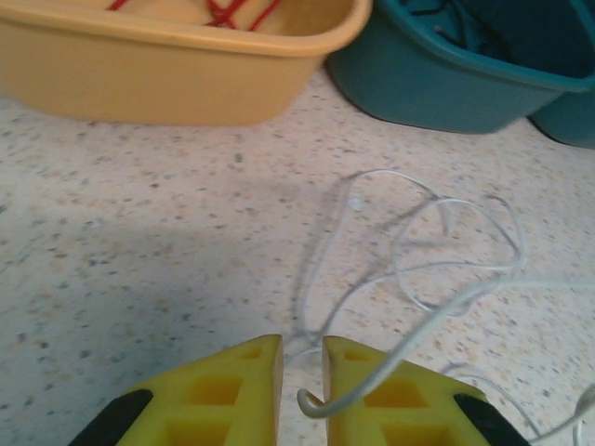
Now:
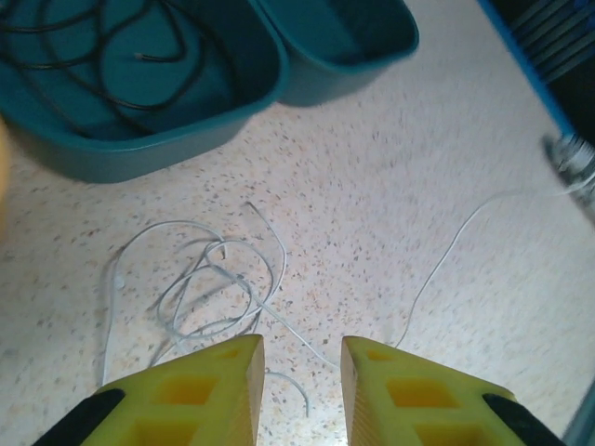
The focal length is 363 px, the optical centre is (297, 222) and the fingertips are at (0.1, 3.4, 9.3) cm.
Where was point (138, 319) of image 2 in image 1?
[362, 247]
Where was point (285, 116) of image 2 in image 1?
[540, 143]
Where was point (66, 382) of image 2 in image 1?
[283, 266]
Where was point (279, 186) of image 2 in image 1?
[523, 201]
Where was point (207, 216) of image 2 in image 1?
[449, 191]
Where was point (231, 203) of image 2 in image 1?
[474, 191]
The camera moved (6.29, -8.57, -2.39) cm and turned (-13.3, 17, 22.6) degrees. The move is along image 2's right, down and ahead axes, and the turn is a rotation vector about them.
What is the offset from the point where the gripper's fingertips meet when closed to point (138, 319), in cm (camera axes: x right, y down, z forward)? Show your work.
In image 1: (362, 247)
Lens distortion: small
Corrected for the turn = (362, 247) rotated by (13.3, -17, -22.6) degrees = (244, 158)
Shift in y = 158 - 319 = -161 px
Pixels from centre = 158 - 222 = -64 px
Depth = (focal length × move down - pixels from centre × move ahead) / shift = (363 × (-8.57) - (-64) × (-2.39)) / (-161) = (-3110.91 - 152.96) / (-161) = -3263.87 / (-161) = 20.3 cm
Right of the camera = (x - centre x) × depth / focal length = (138 - 297) × 20.3 / 363 = -8.9 cm
Down from the camera = (y - centre y) × depth / focal length = (319 - 222) × 20.3 / 363 = 5.4 cm
Offset = (right, down, depth) - fingertips = (-8.9, 5.4, 20.3) - (0.1, 3.4, 9.3) = (-9.0, 2.0, 11.0) cm
Between the fingers? no
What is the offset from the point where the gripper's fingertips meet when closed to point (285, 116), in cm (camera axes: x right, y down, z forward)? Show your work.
In image 1: (540, 143)
Lens distortion: small
Corrected for the turn = (540, 143) rotated by (13.3, -17, -22.6) degrees = (364, -1)
Shift in y = -1 - 116 = -117 px
Pixels from centre = -1 - 222 = -223 px
Depth = (focal length × move down - pixels from centre × move ahead) / shift = (363 × (-8.57) - (-223) × (-2.39)) / (-117) = (-3110.91 - 532.97) / (-117) = -3643.88 / (-117) = 31.1 cm
Right of the camera = (x - centre x) × depth / focal length = (285 - 297) × 31.1 / 363 = -1.0 cm
Down from the camera = (y - centre y) × depth / focal length = (116 - 222) × 31.1 / 363 = -9.1 cm
Offset = (right, down, depth) - fingertips = (-1.0, -9.1, 31.1) - (0.1, 3.4, 9.3) = (-1.1, -12.5, 21.8) cm
Between the fingers? no
